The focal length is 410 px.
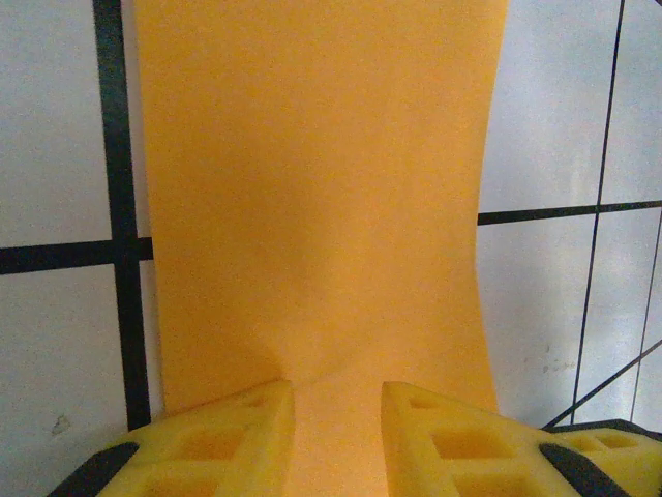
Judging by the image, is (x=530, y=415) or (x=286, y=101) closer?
(x=286, y=101)

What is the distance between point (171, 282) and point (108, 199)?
1.8cm

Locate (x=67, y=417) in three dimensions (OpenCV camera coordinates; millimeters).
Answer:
(-44, 28, 67)

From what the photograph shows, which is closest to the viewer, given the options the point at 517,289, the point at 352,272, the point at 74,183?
the point at 74,183

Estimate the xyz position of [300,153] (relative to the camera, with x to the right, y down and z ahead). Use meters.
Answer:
(-0.006, -0.021, 0.087)

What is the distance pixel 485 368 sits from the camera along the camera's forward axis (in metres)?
0.147

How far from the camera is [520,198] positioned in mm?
145

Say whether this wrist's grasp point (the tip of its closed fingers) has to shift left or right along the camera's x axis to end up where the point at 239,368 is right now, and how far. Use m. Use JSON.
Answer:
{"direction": "left", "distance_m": 0.020}

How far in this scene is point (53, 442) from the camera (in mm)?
67

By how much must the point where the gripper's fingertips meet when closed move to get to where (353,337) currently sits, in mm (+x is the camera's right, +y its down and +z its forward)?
(5, -12, 11)

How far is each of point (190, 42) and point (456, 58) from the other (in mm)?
75

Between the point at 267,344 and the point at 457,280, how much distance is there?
68mm

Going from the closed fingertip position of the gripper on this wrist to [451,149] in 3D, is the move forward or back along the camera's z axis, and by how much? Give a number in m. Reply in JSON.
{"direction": "forward", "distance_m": 0.024}

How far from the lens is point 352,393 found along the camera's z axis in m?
0.107

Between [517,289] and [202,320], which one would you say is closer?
[202,320]

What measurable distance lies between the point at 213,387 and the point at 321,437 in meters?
0.035

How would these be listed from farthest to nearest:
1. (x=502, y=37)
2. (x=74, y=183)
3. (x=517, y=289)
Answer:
1. (x=517, y=289)
2. (x=502, y=37)
3. (x=74, y=183)

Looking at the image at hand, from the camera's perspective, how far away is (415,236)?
113 mm

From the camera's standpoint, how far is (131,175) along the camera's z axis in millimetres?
68

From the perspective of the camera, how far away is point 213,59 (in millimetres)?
74

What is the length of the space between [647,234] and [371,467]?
0.224 meters

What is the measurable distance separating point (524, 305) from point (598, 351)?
0.094 m

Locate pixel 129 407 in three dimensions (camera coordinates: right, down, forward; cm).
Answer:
(-3.6, 2.8, 7.3)

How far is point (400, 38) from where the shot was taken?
0.100m

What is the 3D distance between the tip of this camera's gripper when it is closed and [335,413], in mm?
13

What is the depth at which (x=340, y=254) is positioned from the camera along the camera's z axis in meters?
0.098
